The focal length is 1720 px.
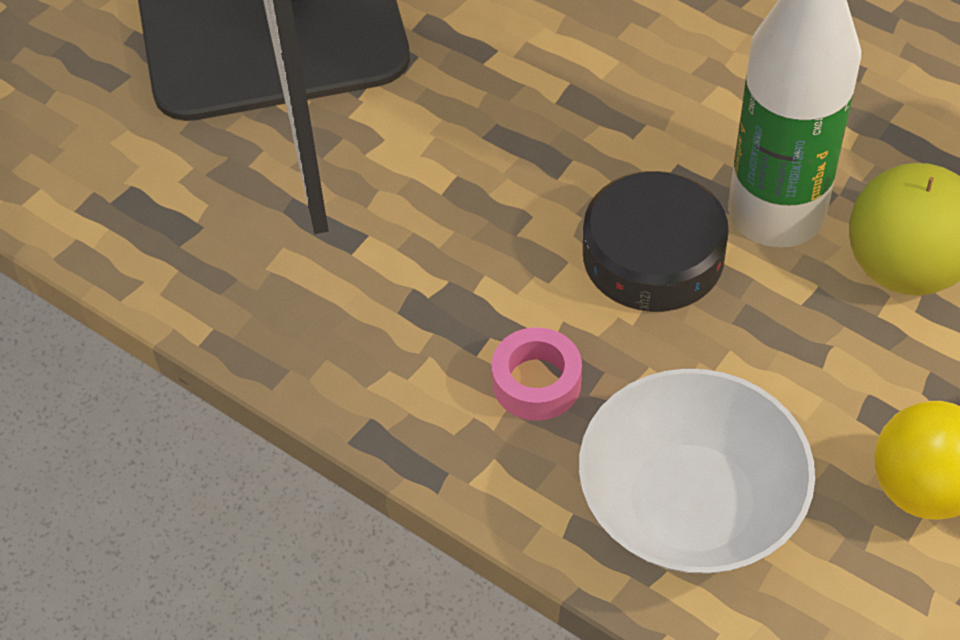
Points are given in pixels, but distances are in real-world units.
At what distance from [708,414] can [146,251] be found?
357 mm

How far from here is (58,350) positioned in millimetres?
2145

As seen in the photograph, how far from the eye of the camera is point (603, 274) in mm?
1002

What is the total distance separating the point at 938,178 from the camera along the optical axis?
3.199ft

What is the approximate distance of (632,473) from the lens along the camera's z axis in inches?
37.18

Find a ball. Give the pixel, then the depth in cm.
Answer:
[922,460], 88.6 cm

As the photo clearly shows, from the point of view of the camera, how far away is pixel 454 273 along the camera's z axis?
103.3 centimetres

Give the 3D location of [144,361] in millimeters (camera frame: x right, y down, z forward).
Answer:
(-202, 25, 1034)

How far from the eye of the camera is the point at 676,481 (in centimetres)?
94.2

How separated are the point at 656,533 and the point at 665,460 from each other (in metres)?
0.046

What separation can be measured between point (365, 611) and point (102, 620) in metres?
0.296

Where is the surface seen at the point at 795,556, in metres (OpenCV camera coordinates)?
(0.168, 0.126, 0.919)

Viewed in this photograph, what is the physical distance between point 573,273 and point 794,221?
0.440ft

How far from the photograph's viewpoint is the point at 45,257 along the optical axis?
1.050m

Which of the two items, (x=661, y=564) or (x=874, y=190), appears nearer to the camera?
(x=661, y=564)

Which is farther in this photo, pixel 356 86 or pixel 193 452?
pixel 193 452

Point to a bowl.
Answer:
(696, 470)

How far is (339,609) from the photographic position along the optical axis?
1.931 meters

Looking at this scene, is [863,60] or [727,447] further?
[863,60]
